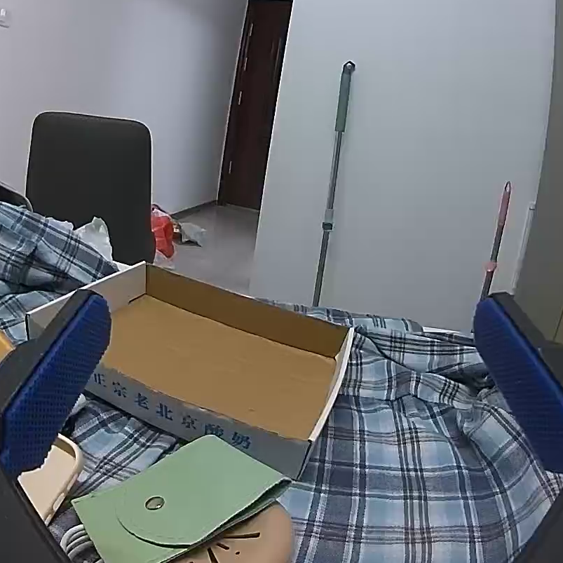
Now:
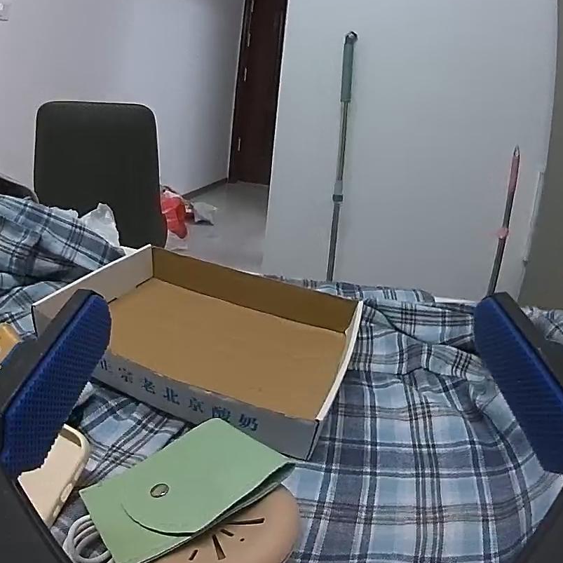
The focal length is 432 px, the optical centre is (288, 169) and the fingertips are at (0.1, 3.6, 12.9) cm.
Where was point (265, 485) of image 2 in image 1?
[261, 501]
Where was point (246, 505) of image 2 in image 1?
[242, 520]
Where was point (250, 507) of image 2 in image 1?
[246, 522]
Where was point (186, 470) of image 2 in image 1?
[181, 483]
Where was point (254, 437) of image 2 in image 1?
[249, 454]
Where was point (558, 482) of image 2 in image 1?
[546, 503]
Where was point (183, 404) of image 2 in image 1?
[176, 420]
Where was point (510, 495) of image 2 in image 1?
[496, 518]
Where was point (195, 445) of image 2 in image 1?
[189, 460]
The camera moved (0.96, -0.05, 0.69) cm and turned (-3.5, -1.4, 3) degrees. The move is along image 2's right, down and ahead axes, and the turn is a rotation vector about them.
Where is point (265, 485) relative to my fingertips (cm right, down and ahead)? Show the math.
Same point in image 1: (261, 501)
Lens distortion: too large to triangulate
Depth by eye ≈ 15.9 cm
Right of the camera ≈ -1.1 cm
Down from the camera ≈ 14.5 cm
Offset = (right, down, depth) - fingertips = (-1.1, 14.5, 15.9) - (0.1, 3.6, 12.9) = (-1.2, 10.9, 3.0) cm
If I closed now, would that point be between the fingertips? no
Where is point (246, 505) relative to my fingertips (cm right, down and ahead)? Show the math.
Same point in image 1: (242, 520)
Lens distortion: too large to triangulate
Depth by eye ≈ 15.0 cm
Right of the camera ≈ -1.9 cm
Down from the camera ≈ 15.1 cm
Offset = (right, down, depth) - fingertips = (-1.9, 15.1, 15.0) - (0.1, 3.6, 12.9) = (-2.0, 11.5, 2.1) cm
If I closed now, would that point be between the fingertips? no
